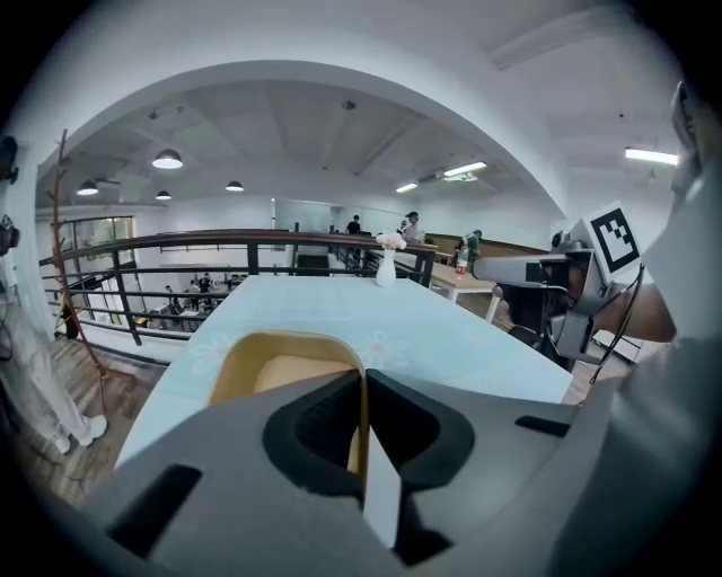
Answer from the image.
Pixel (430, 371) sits 34.5 cm from the camera.
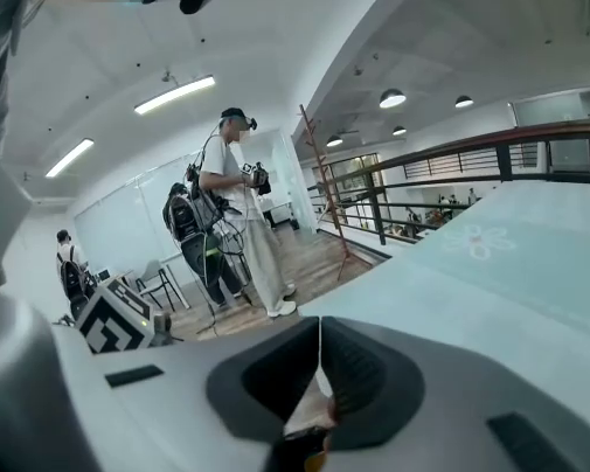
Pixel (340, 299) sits 28.8 cm from the camera.
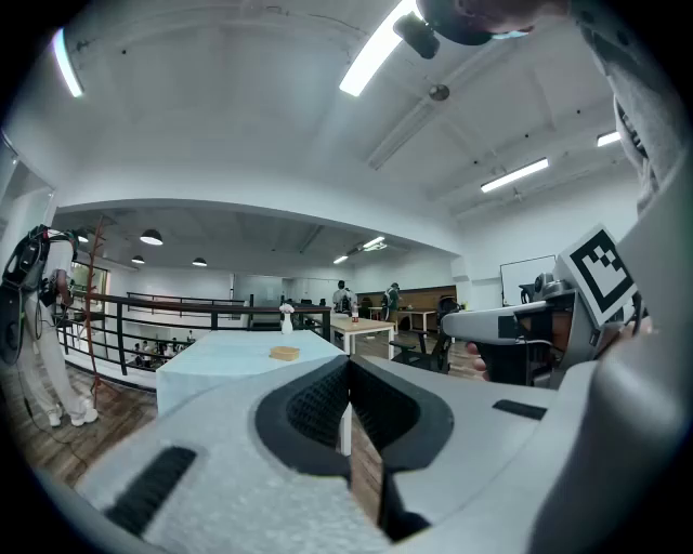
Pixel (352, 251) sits 586.2 cm from the camera.
